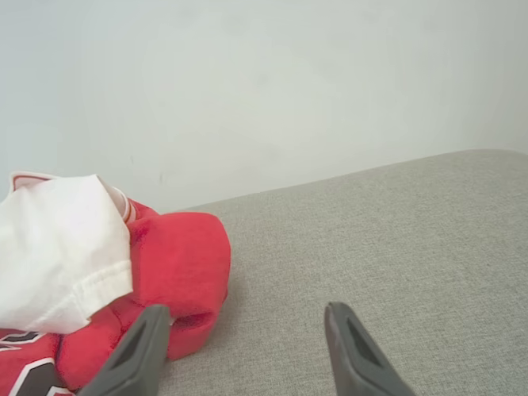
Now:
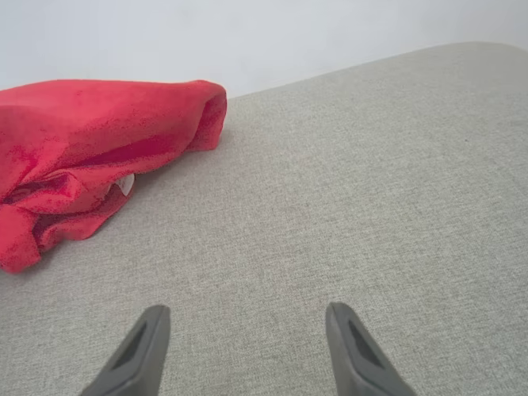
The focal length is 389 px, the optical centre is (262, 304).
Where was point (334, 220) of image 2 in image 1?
hidden
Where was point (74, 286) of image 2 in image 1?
hidden
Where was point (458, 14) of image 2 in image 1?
[476, 120]
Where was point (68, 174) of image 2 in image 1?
moved
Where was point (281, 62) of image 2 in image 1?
[310, 157]
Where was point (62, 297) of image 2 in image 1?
out of view
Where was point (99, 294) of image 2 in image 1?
hidden
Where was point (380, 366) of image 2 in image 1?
on the gripper
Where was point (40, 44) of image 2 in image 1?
[94, 136]
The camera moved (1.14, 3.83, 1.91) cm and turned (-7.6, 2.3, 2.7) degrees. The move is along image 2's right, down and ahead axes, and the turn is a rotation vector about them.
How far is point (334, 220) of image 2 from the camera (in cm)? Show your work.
In image 1: hidden, so can't triangulate
Depth by eye ≈ 23.0 cm
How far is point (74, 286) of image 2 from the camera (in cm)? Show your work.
In image 1: hidden, so can't triangulate
Depth by eye ≈ 23.6 cm
